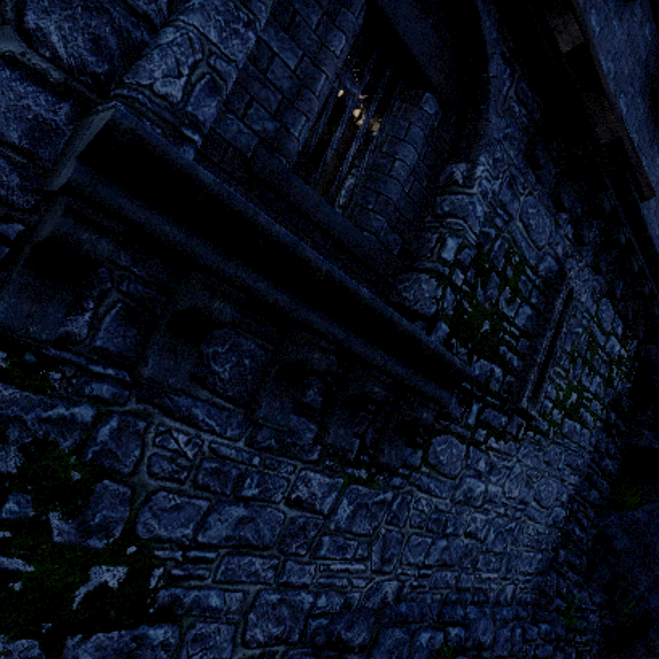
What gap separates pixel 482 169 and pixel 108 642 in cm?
574

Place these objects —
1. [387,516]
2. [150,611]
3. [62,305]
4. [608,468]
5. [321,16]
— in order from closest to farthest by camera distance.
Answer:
[62,305]
[150,611]
[321,16]
[387,516]
[608,468]

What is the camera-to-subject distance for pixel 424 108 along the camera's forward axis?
585 centimetres

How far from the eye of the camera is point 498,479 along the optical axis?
759 centimetres

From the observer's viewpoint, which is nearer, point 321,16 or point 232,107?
point 232,107

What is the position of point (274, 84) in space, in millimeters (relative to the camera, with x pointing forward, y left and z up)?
(4654, 444, 2119)

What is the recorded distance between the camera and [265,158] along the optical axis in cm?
459

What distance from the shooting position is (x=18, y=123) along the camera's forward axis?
3248 millimetres

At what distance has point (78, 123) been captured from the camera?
11.1 ft

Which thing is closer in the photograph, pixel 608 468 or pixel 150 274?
pixel 150 274

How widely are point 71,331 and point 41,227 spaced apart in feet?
2.27

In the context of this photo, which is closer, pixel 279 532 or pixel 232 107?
pixel 232 107

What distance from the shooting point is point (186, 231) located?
136 inches

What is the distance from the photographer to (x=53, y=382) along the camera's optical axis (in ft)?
11.7

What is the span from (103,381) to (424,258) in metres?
3.56

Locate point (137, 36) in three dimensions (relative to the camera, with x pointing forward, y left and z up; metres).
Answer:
(3.56, 1.20, 1.87)

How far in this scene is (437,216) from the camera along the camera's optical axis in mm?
5986

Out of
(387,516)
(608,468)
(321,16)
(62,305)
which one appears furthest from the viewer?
(608,468)

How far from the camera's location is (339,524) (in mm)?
5452

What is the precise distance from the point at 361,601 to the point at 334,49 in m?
5.87

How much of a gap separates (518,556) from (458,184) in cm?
642

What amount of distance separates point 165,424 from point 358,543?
281 centimetres

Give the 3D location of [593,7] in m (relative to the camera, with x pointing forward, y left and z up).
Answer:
(6.49, -3.47, 4.22)
